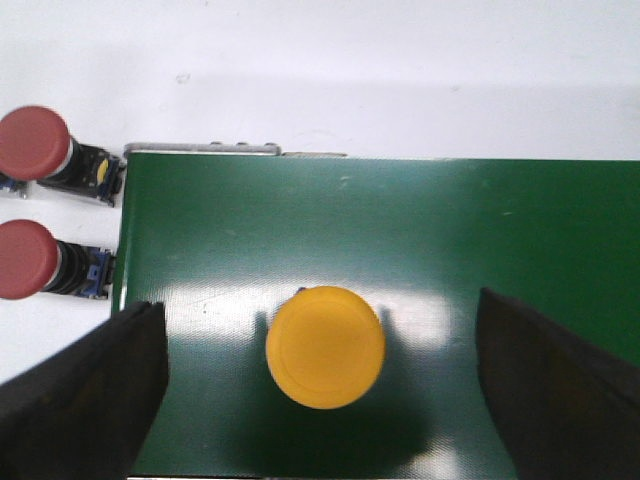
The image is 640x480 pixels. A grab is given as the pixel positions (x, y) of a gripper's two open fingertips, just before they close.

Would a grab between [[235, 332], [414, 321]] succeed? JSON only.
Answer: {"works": true}

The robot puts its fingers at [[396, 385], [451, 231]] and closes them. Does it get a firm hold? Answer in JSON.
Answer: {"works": false, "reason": "slips"}

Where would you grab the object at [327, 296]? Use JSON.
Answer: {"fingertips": [[244, 331], [407, 350]]}

